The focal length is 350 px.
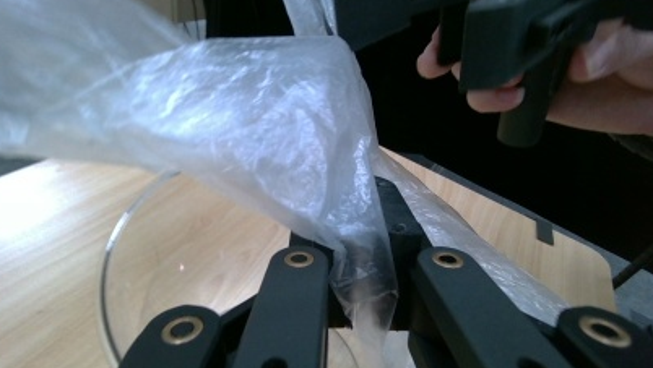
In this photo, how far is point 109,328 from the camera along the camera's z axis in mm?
260

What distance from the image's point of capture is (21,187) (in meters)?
0.344

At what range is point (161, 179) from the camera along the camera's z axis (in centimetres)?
39.5

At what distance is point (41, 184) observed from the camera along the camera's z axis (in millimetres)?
353

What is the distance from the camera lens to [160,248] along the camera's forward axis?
0.324 meters

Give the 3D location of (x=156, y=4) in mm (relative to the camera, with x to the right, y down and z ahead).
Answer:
(-774, -823, 1581)

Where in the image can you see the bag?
[244, 127]

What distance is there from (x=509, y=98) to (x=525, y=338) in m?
0.165

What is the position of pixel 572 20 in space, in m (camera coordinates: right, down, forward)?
(0.074, -0.050, 0.107)

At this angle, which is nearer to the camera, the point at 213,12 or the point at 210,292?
the point at 210,292

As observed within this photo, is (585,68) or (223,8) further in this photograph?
(223,8)

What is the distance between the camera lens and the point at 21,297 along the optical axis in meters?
0.264

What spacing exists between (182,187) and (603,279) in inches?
19.74

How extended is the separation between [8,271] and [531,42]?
377 millimetres

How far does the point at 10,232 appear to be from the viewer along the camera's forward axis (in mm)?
303

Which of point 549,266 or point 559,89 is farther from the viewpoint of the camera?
point 549,266

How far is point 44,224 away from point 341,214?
0.352 meters

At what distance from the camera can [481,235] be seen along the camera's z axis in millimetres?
437
